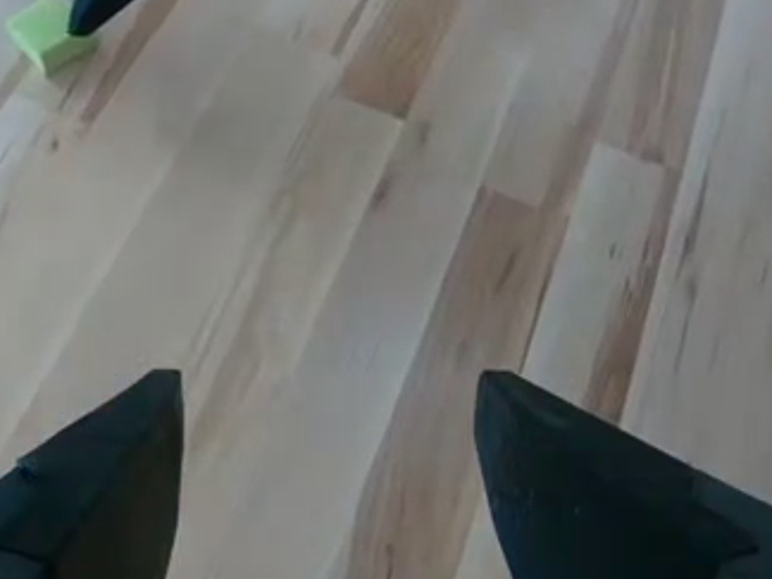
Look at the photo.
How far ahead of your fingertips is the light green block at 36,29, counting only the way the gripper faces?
303 millimeters
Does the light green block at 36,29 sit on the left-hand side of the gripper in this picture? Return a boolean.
True
